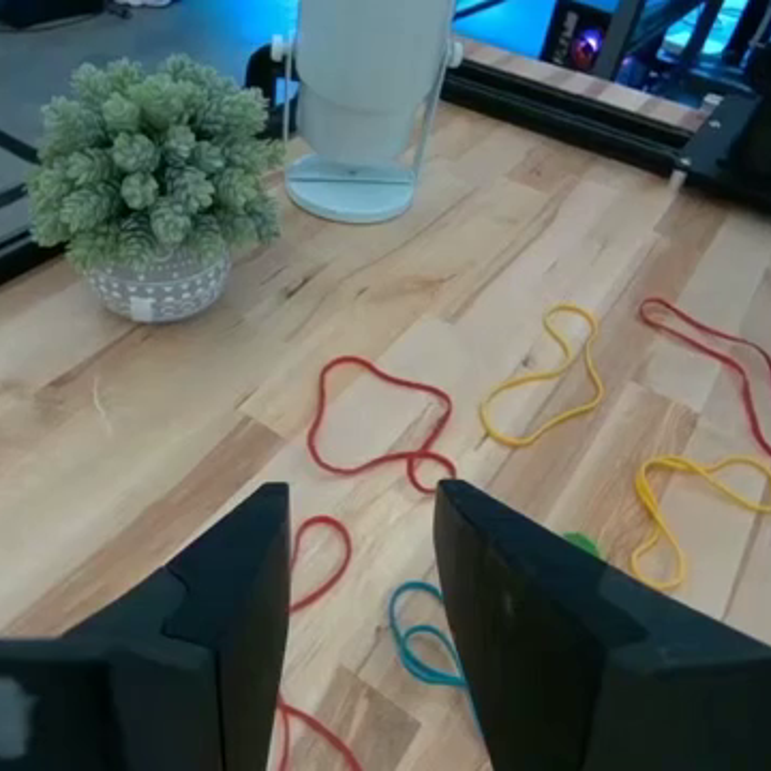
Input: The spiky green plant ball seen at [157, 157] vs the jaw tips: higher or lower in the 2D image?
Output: The spiky green plant ball seen at [157, 157] is higher in the 2D image.
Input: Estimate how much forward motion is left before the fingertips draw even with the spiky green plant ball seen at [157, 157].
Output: Counting only the direction the gripper points, the spiky green plant ball seen at [157, 157] is ahead of the jaw tips by 10.9 inches.
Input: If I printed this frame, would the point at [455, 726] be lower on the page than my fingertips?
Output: Yes.
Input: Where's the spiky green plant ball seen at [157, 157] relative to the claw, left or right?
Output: For alignment with the spiky green plant ball seen at [157, 157], the direction of travel is left.
